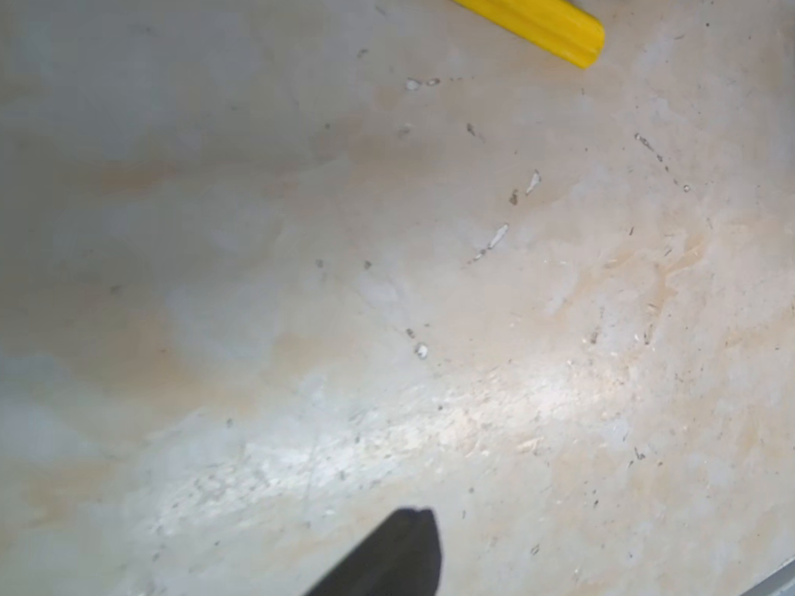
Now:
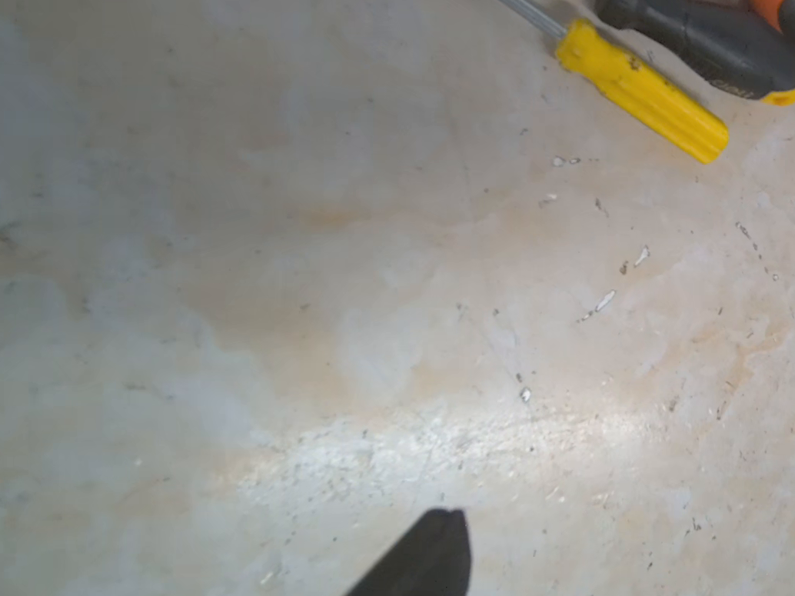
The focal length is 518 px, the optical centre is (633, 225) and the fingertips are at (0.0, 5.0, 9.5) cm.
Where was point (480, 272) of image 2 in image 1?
[338, 222]
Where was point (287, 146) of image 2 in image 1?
[48, 97]
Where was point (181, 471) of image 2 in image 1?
out of view
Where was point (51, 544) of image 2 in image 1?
out of view
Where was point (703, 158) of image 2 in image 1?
[580, 62]
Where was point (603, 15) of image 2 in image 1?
out of view
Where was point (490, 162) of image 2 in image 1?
[325, 93]
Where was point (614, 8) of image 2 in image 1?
out of view
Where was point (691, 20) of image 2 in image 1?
out of view
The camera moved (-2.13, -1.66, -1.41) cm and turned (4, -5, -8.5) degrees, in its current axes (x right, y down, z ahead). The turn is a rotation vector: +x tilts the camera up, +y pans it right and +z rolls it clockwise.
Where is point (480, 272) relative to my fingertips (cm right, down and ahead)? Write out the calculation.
Match in image 1: (338, 222)
Lens distortion: small
Corrected for the turn = (338, 222) rotated by (-4, 5, 8.5) degrees = (396, 219)
Shift in x = 396 - 480 = -84 px
Pixels from centre = 396 - 633 = -237 px
Depth = (focal length * move right - pixels from centre * move ahead) / shift = (518 * (-2.13) - (-237) * (-1.41)) / (-84) = (-1103.34 - 334.17) / (-84) = -1437.51 / (-84) = 17.1 cm
Right of the camera ≈ -5.1 cm
Down from the camera ≈ 1.4 cm
From the fingertips = (right, down, depth) - fingertips = (-5.1, 1.4, 17.1) - (0.0, 5.0, 9.5) = (-5.1, -3.6, 7.6) cm
Between the fingers? no
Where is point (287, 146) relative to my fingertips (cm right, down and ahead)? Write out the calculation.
Match in image 1: (48, 97)
Lens distortion: small
Corrected for the turn = (48, 97) rotated by (-4, 5, 8.5) degrees = (171, 71)
Shift in x = 171 - 287 = -116 px
Pixels from centre = 171 - 633 = -462 px
Depth = (focal length * move right - pixels from centre * move ahead) / shift = (518 * (-2.13) - (-462) * (-1.41)) / (-116) = (-1103.34 - 651.42) / (-116) = -1754.76 / (-116) = 15.1 cm
Right of the camera ≈ -10.2 cm
Down from the camera ≈ -2.2 cm
From the fingertips = (right, down, depth) - fingertips = (-10.2, -2.2, 15.1) - (0.0, 5.0, 9.5) = (-10.2, -7.2, 5.6) cm
Between the fingers? no
